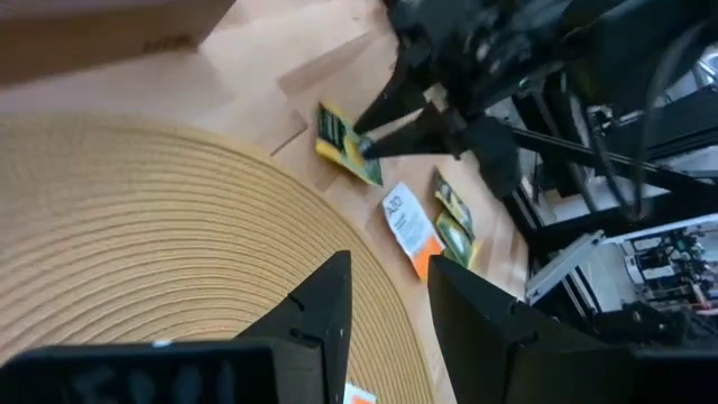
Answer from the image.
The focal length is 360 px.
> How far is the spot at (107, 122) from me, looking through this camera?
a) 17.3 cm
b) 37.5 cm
a
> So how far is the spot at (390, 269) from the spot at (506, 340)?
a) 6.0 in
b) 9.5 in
b
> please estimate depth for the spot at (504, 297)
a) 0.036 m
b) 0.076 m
b
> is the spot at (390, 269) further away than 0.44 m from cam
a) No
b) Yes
a
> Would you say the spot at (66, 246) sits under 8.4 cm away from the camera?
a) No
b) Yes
a
